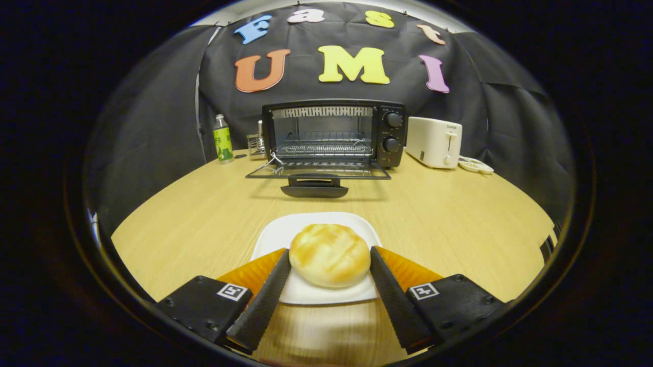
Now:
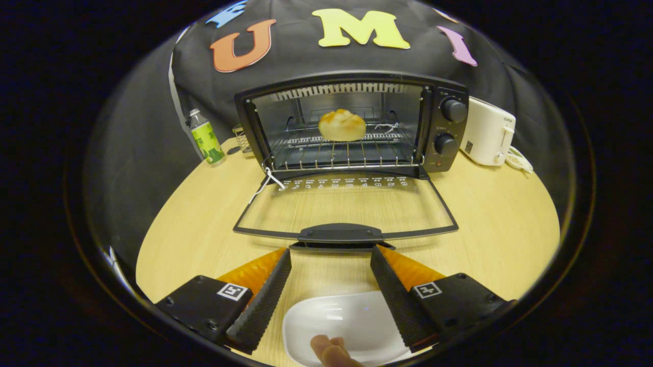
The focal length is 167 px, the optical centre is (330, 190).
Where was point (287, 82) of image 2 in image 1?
[295, 103]
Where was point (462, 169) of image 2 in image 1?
[418, 172]
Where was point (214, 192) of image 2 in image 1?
[222, 176]
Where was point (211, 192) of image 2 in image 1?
[220, 176]
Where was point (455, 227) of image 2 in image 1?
[390, 178]
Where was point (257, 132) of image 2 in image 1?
[271, 134]
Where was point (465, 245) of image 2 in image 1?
[410, 204]
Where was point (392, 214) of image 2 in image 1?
[352, 186]
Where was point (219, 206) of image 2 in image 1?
[226, 182]
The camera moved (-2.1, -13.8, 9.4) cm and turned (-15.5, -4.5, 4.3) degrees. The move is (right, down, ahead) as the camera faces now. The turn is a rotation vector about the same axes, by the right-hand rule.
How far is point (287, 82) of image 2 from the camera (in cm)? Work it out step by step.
Same point in image 1: (295, 103)
Lens distortion: too large to triangulate
Depth by eye ≈ 15.3 cm
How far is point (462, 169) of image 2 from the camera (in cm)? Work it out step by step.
Same point in image 1: (418, 172)
Lens distortion: too large to triangulate
Depth by eye ≈ 27.2 cm
